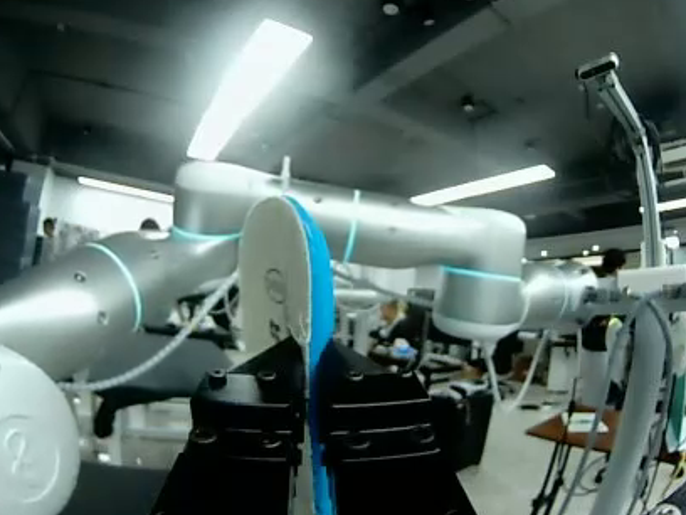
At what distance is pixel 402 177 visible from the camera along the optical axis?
5.231m

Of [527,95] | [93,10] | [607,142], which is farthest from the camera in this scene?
[607,142]

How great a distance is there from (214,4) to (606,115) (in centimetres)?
408.3

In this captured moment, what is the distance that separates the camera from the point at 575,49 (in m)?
2.133

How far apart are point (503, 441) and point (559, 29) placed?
10.795 ft

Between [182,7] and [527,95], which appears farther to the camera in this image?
[527,95]

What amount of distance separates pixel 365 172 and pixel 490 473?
4.282m

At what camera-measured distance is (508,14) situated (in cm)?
159.7

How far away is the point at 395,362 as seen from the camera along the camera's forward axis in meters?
2.423

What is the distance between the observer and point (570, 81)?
8.428 feet

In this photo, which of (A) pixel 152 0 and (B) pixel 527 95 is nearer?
(A) pixel 152 0

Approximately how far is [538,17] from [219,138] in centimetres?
280.3

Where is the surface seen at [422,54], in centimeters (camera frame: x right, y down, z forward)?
(59.4, -139.4, 216.1)

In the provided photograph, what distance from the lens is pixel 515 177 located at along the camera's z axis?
11.465ft

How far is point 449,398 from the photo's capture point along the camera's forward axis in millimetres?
2012

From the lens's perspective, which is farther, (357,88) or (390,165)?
(390,165)

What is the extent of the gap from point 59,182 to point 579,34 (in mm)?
7256

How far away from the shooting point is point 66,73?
2779 mm

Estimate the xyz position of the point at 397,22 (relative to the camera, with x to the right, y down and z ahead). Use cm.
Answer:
(46.3, -176.9, 227.3)

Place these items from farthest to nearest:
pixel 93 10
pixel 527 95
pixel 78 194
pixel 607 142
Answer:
pixel 78 194, pixel 607 142, pixel 527 95, pixel 93 10

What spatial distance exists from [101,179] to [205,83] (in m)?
3.082

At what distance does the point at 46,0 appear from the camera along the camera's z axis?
1479mm

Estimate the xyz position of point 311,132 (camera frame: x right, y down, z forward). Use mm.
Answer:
(-355, -1473, 4004)
